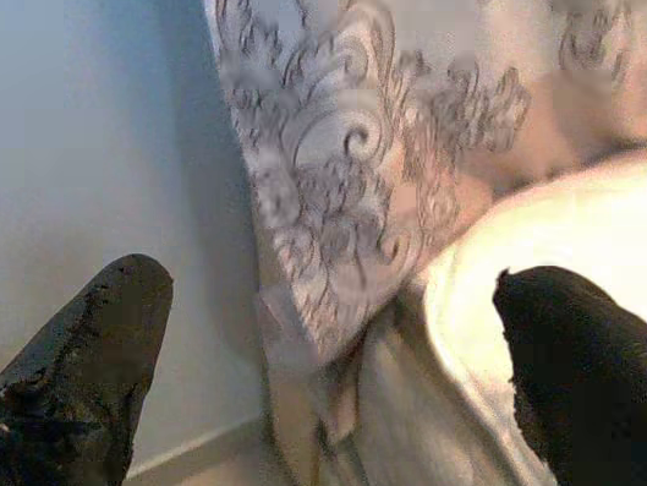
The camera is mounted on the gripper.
**Question:** closer to camera: the point at <87, 416> or the point at <369, 149>?
A. the point at <369, 149>
B. the point at <87, 416>
**Answer:** B

**Question:** closer to camera: the point at <629, 176> or the point at <387, 91>?
A. the point at <387, 91>
B. the point at <629, 176>
**Answer:** A

**Question:** closer to camera: the patterned cloth at <334, 160> or the point at <558, 18>?
A. the patterned cloth at <334, 160>
B. the point at <558, 18>
**Answer:** A

